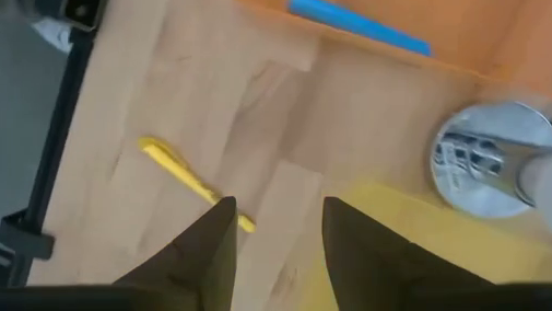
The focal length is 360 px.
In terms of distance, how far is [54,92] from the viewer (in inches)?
45.75

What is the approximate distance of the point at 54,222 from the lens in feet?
1.134

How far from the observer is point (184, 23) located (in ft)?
1.020

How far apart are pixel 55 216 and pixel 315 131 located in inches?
10.79

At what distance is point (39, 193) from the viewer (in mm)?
339

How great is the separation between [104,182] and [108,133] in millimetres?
49

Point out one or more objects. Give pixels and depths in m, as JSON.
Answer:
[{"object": "yellow marker", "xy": [194, 182], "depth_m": 0.326}]

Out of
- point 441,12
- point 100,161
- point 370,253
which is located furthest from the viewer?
point 100,161

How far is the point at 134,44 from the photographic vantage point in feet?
1.034

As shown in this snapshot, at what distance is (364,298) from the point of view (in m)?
0.080

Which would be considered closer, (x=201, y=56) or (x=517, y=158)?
(x=517, y=158)

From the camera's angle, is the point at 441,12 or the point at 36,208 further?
the point at 36,208

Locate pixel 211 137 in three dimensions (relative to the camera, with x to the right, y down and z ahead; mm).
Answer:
(-60, -17, 325)

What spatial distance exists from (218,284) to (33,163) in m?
1.429

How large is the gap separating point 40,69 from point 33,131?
0.729ft

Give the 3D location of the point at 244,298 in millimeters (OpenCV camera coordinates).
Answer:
(-32, 140, 348)

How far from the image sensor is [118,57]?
0.318 m

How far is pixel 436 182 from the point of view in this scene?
30.9 centimetres
